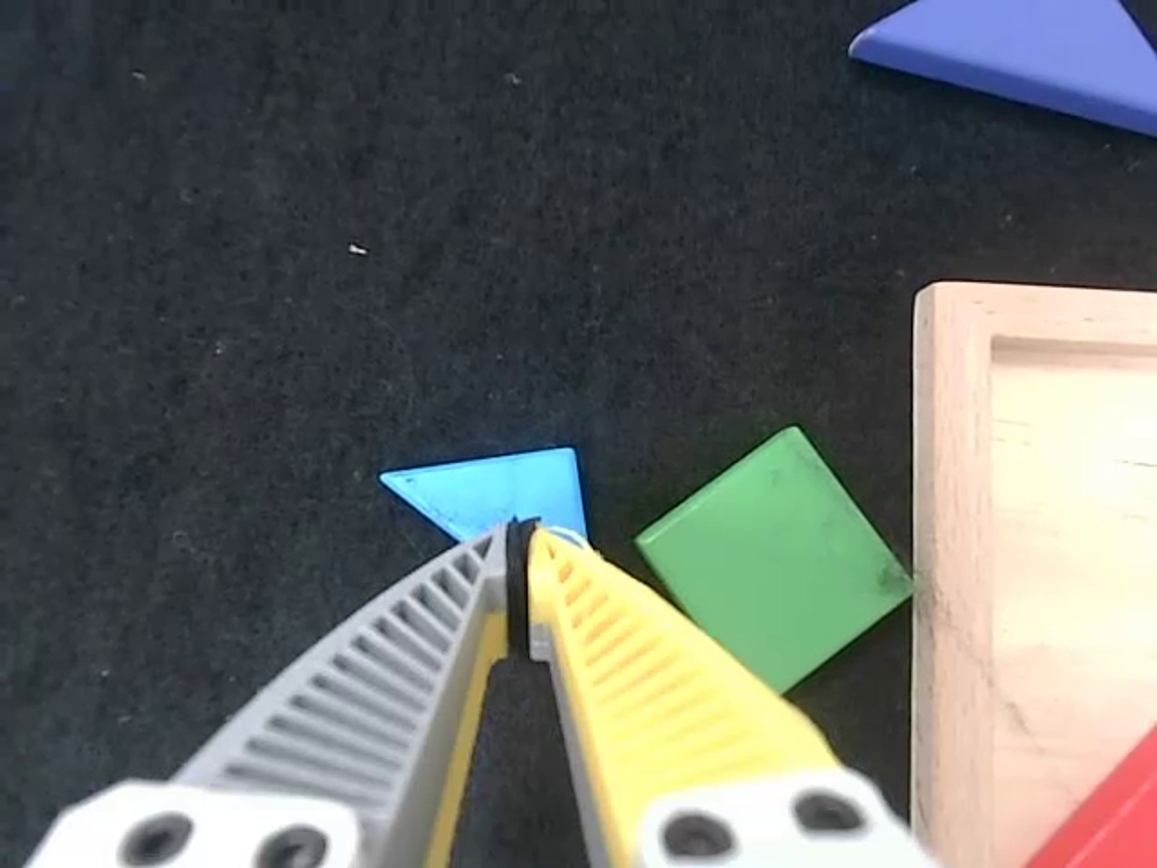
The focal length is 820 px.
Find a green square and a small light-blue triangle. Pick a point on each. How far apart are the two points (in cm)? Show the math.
Green square: at (776, 559), depth ≈ 14.0 cm
Small light-blue triangle: at (498, 494), depth ≈ 14.1 cm
Offset in the image plane ≈ 4.9 cm
Depth offset = 14.1 - 14.0 = 0.1 cm
Distance = sqrt(offset in the image plane^2 + depth offset^2) = sqrt(4.9^2 + 0.1^2) = 4.9 cm
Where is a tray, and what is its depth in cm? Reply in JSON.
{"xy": [950, 545], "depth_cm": 14.5}
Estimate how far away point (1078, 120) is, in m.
0.161
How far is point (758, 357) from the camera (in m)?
0.153
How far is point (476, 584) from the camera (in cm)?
10.9
